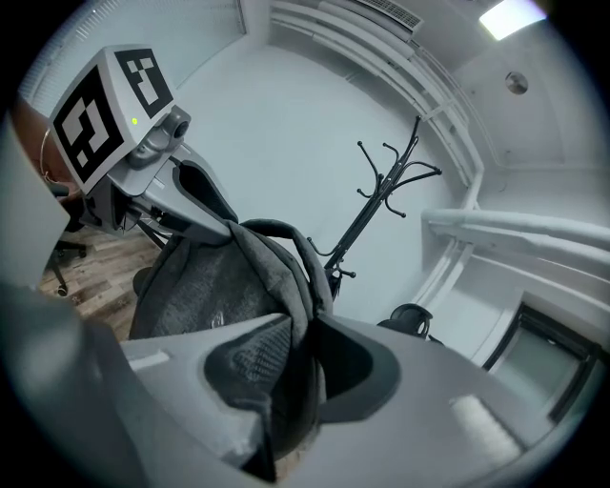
the fabric at (302, 315) / the point at (361, 286) distance (meters)	1.6
the point at (400, 193) / the point at (224, 202) distance (meters)	1.7
the point at (367, 246) / the point at (370, 181) distance (meters)	0.6
the point at (383, 134) / the point at (205, 153) distance (meters)	1.8
the point at (367, 246) minus the fabric at (302, 315) depth (meters)	1.3
less depth (the point at (205, 153) vs the point at (400, 193))	point at (205, 153)
relative depth the point at (383, 134) wrt the point at (224, 202) (meters)	1.0
